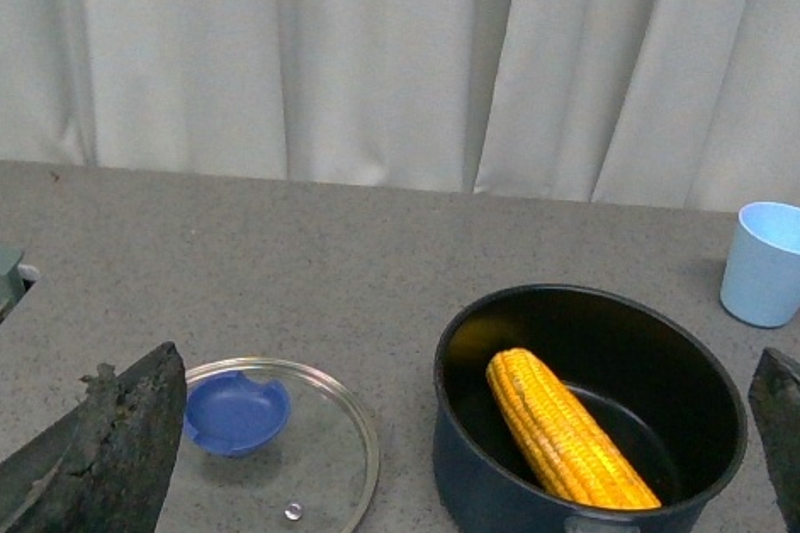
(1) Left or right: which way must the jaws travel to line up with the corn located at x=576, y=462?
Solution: right
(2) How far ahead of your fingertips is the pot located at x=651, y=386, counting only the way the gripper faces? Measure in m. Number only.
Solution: 0.253
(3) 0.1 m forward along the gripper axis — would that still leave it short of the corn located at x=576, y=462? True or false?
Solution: True
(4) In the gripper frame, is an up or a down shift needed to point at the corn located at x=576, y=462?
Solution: down
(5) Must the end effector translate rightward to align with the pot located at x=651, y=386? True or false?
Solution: True
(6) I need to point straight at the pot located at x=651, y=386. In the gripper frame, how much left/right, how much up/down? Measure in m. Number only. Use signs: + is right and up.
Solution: 0.152, -0.229
